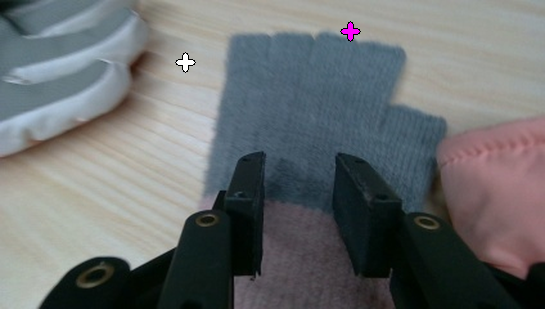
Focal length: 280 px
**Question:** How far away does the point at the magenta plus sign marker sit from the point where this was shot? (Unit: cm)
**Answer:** about 16.4 cm

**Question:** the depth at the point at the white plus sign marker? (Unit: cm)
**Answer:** about 16.5 cm

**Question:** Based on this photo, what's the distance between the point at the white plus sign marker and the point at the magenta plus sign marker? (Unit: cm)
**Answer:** about 9.9 cm

